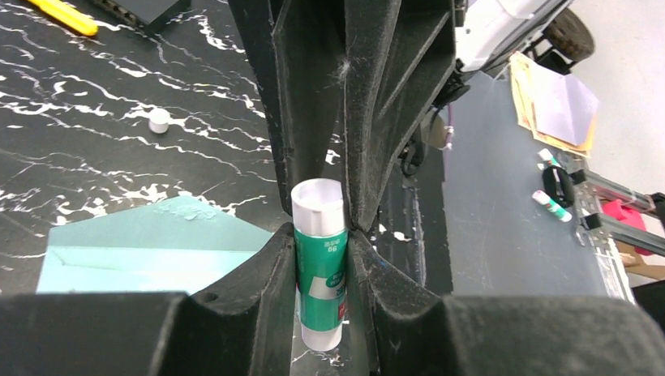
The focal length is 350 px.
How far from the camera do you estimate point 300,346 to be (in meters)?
0.365

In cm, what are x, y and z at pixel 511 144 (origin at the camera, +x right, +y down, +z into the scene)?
(36.8, -8.9, 72.4)

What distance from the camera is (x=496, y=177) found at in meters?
0.653

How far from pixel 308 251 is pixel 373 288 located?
44mm

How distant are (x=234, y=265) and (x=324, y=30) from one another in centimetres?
29.4

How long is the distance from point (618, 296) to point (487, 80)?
1.662ft

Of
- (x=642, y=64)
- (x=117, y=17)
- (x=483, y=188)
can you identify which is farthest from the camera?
(x=642, y=64)

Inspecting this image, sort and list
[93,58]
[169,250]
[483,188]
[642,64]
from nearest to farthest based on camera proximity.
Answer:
[169,250] → [93,58] → [483,188] → [642,64]

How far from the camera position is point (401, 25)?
12.2 cm

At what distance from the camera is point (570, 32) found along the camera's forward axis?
1542 millimetres

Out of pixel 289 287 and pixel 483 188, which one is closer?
pixel 289 287

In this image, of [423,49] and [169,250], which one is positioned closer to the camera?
[423,49]

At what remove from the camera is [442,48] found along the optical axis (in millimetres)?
136

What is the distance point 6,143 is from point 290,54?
365 millimetres

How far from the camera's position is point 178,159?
393mm

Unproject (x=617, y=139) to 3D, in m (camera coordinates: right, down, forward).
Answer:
(1.699, -0.288, 2.092)

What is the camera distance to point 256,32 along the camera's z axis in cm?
10.6

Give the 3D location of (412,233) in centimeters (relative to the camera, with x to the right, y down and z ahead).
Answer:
(11.4, 6.6, 50.3)

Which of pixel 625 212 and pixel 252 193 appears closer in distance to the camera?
pixel 252 193

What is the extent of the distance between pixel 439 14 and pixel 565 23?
1.884m

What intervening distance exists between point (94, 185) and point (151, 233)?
0.253ft

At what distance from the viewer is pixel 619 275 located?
0.699 meters

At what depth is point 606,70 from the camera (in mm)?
2188
